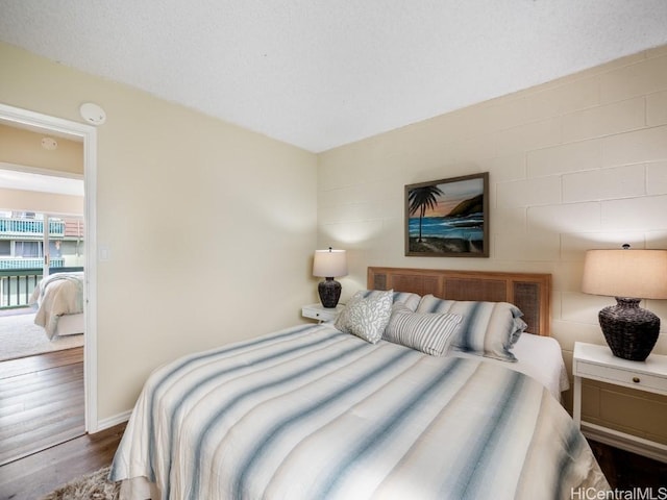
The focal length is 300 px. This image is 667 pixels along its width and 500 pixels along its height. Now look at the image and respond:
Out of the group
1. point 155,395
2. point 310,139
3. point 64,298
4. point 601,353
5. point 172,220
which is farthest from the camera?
point 64,298

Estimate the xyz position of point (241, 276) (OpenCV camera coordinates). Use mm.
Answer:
(-920, 265, 2945)

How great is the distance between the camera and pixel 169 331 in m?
2.45

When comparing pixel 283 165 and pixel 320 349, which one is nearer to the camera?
pixel 320 349

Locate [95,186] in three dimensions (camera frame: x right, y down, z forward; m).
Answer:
(-1.67, -0.44, 2.07)

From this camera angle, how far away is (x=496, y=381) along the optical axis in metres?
1.37

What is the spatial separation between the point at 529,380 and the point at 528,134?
1.78 m

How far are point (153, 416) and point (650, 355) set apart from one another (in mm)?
2763

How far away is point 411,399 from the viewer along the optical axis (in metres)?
1.20

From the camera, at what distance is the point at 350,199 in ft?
11.0

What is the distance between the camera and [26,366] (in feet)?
10.2

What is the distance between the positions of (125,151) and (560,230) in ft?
10.6

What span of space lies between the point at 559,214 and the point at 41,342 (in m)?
5.88

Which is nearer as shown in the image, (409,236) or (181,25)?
(181,25)

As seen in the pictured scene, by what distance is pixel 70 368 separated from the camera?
3.10 m

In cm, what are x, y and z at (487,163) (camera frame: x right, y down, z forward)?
(125, -71, 241)

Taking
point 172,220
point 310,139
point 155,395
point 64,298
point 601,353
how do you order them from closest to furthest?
point 155,395 → point 601,353 → point 172,220 → point 310,139 → point 64,298

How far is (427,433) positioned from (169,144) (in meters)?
2.66

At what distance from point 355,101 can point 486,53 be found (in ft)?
3.19

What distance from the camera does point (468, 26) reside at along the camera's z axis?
162 cm

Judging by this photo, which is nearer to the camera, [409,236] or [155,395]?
[155,395]

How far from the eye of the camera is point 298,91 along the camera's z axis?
229cm

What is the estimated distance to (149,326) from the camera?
2340mm
